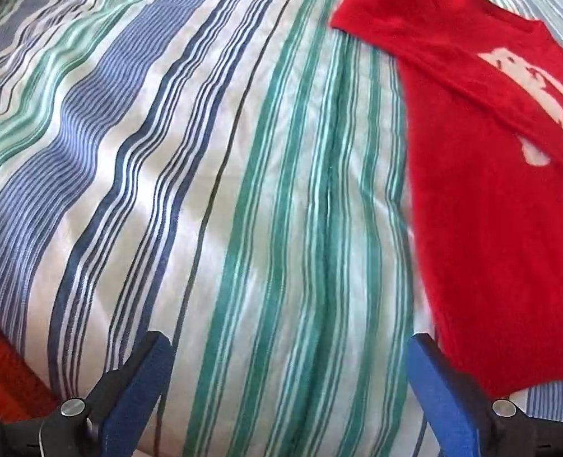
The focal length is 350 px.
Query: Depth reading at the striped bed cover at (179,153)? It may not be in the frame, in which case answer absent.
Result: The camera is 17.3 centimeters from the striped bed cover at (179,153).
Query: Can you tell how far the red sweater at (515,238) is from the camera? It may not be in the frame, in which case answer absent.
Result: That's 18.7 centimeters.
